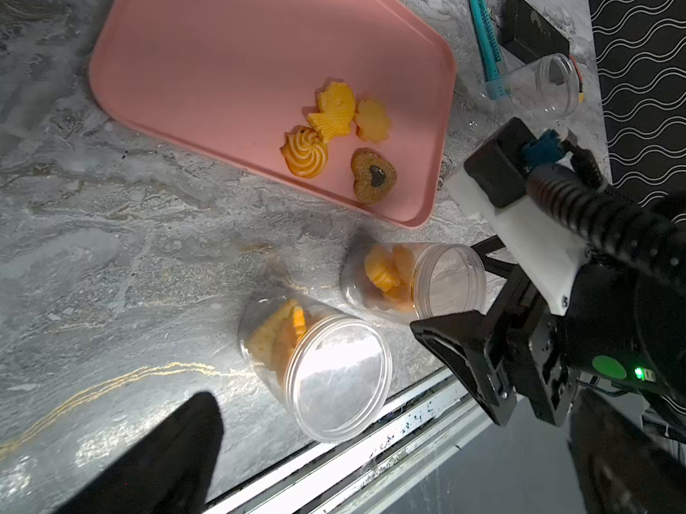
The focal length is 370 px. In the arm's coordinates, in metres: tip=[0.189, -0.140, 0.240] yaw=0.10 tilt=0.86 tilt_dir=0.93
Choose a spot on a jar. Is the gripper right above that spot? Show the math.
Jar: at (408, 282)
Where the gripper would land: (211, 314)
Offset right in the picture ≈ 0.123 m
Offset up in the picture ≈ 0.022 m
Picture right, in the arm's axes = (cos(yaw), sin(yaw)) = (cos(0.10), sin(0.10)) = (0.995, 0.100)
Picture up, in the arm's axes = (-sin(yaw), cos(yaw)) = (-0.100, 0.995)
Move = offset right · picture right + offset up · picture up = 0.123 · (0.995, 0.100) + 0.022 · (-0.100, 0.995) = (0.120, 0.034) m
New position = tip + move = (0.189, -0.140) + (0.120, 0.034) = (0.309, -0.106) m
Length of the move = √(0.120² + 0.034²) = 0.125 m
Lined up (within 0.02 m)? 0.125 ≥ 0.02, so no
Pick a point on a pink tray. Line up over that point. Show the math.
Pink tray: at (244, 17)
Where the gripper would land: (211, 314)
Offset right in the picture ≈ 0.010 m
Offset up in the picture ≈ 0.223 m
Picture right, in the arm's axes = (cos(yaw), sin(yaw)) = (cos(0.10), sin(0.10)) = (0.995, 0.100)
Picture up, in the arm's axes = (-sin(yaw), cos(yaw)) = (-0.100, 0.995)
Move = offset right · picture right + offset up · picture up = 0.010 · (0.995, 0.100) + 0.223 · (-0.100, 0.995) = (-0.012, 0.223) m
New position = tip + move = (0.189, -0.140) + (-0.012, 0.223) = (0.177, 0.083) m
Length of the move = √((-0.012)² + 0.223²) = 0.223 m
Lined up already (within 0.02 m)? 0.223 ≥ 0.02, so no
